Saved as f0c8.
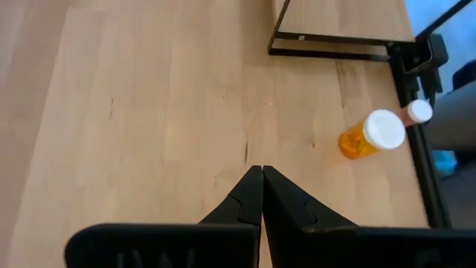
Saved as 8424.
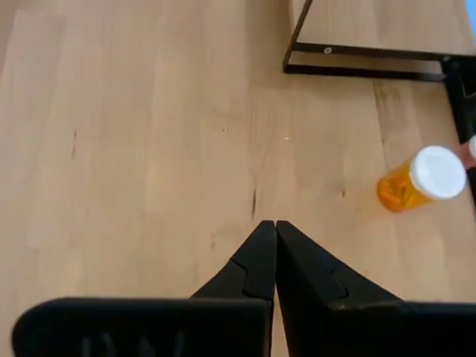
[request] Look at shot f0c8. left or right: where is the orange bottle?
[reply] right
